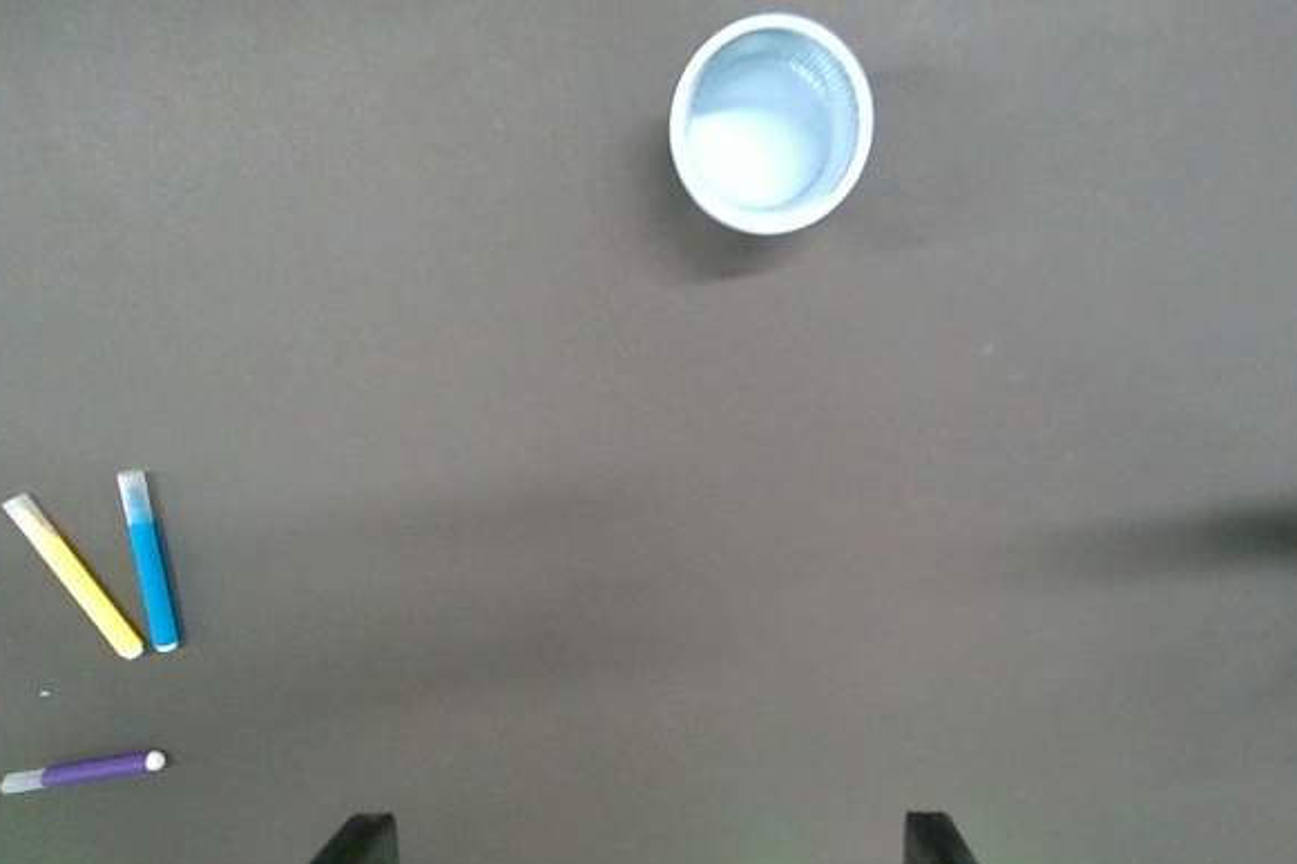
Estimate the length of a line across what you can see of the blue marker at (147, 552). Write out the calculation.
Actual size ~ 13.0 cm
Opposite edges: (130, 472), (168, 651)
Size in pixels = sqrt((168 - 130)**2 + (651 - 472)**2) = 183 px
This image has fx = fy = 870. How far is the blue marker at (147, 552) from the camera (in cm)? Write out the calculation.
Depth = focal length * actual size / size in pixels = 870 * 13.0 / 183 = 61.8 cm
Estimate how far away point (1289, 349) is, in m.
0.50
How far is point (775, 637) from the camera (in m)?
0.59
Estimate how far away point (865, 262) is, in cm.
49.8
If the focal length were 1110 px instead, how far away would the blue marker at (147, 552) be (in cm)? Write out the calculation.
Depth = focal length * actual size / size in pixels = 1110 * 13.0 / 183 = 78.9 cm
